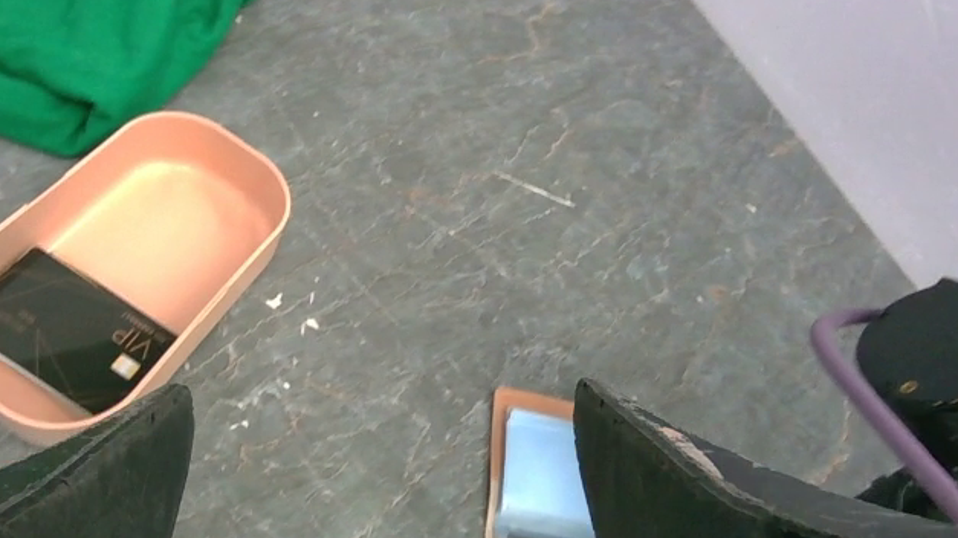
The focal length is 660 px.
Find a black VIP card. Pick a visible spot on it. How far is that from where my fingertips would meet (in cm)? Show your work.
Where the fingertips would meet: pixel (380, 398), depth ~ 14.9 cm
Black VIP card: pixel (60, 329), depth ~ 31.4 cm
Forward = object depth - fingertip depth = 31.4 - 14.9 = 16.5 cm
Right of the fingertips ~ -15.5 cm
Down from the fingertips ~ -1.2 cm
Total distance = sqrt(forward**2 + right**2 + down**2) = sqrt(16.5**2 + (-15.5)**2 + (-1.2)**2) = 22.7 cm
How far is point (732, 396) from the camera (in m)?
0.474
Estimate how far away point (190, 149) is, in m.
0.387
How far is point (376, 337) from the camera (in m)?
0.396
